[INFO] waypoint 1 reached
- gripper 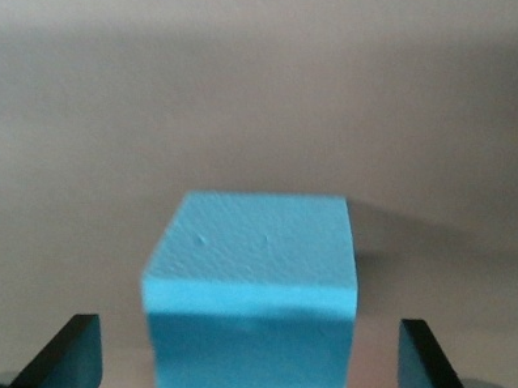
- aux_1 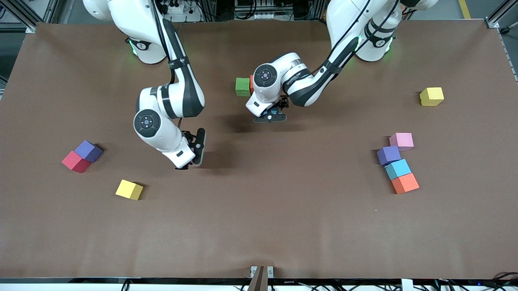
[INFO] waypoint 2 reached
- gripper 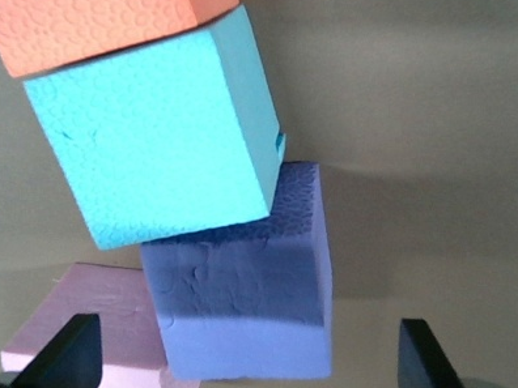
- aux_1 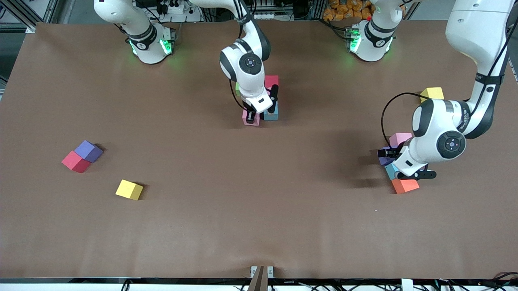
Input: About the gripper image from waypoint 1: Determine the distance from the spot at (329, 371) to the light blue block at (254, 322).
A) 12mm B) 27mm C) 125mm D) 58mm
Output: B)
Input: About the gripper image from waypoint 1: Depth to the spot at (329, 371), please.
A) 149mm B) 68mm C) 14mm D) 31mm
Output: A)
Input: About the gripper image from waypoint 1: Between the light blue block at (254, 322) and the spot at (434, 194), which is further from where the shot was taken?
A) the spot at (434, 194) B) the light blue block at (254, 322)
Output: A)
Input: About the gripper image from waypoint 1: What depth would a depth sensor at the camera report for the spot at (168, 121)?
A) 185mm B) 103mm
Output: A)
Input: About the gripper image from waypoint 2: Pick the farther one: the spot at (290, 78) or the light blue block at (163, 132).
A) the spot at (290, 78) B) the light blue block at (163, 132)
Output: A)
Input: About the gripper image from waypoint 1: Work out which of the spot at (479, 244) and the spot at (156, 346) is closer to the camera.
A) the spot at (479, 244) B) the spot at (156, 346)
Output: B)
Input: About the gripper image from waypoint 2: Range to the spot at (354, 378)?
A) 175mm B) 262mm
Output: B)
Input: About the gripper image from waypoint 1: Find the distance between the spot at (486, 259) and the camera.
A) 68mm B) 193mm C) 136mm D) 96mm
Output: B)
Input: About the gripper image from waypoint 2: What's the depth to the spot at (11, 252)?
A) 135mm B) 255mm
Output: B)
